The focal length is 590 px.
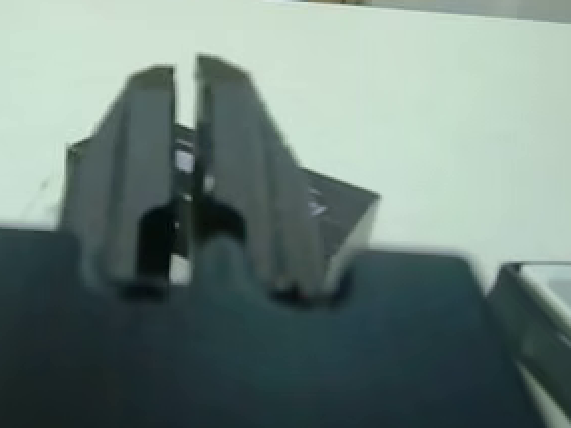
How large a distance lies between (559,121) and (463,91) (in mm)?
64

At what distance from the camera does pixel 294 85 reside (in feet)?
1.332

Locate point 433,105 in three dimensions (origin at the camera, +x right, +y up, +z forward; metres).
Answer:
(0.097, 0.073, 0.414)

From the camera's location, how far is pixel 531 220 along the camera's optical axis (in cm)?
29.2

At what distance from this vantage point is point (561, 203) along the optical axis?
0.312 metres

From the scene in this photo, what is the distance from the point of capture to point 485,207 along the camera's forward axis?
292 millimetres

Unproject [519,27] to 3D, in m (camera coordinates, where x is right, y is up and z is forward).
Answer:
(0.264, 0.215, 0.713)

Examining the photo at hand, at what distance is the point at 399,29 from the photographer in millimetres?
613

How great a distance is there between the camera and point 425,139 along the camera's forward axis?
358mm

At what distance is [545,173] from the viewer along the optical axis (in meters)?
0.342

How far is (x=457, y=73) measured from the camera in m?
0.498

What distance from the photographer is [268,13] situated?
1.980ft

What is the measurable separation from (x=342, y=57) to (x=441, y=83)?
0.078 metres

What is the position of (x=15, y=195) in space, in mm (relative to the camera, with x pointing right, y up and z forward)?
(-108, 6, 225)
